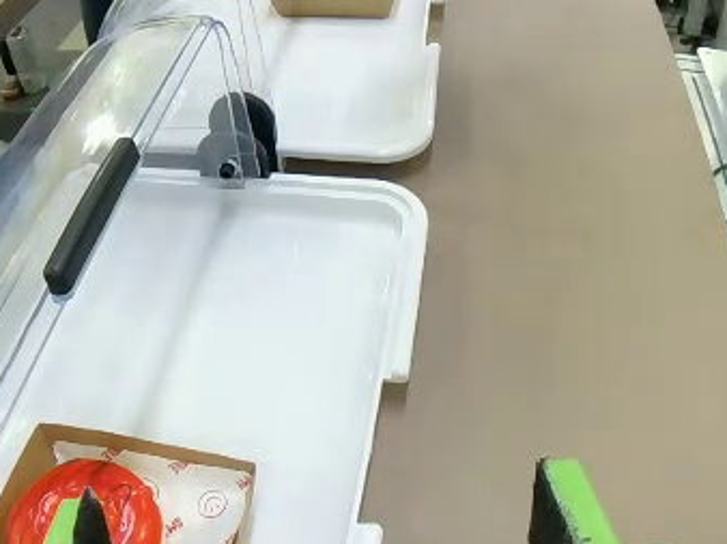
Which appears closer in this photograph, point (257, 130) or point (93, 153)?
point (93, 153)

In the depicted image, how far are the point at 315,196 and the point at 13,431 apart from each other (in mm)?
282

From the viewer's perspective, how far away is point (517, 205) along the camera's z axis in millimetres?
618

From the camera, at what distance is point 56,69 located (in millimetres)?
1678

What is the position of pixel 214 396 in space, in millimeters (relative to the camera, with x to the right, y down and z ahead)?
(-95, 81, 493)

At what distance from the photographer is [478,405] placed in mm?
495

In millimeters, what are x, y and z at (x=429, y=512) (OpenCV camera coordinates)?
(41, 141, 444)

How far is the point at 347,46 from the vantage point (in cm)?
77.3

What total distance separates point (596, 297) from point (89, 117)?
0.368 meters

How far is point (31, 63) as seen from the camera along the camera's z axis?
5.268 ft

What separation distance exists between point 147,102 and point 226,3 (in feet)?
0.497

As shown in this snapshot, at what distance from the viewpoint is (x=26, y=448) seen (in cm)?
43.6

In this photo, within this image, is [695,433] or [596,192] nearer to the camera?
[695,433]

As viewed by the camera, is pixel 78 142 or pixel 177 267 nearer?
pixel 78 142

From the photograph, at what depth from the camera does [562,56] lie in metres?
0.769

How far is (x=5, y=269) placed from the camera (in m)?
0.343

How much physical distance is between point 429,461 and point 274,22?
20.89 inches
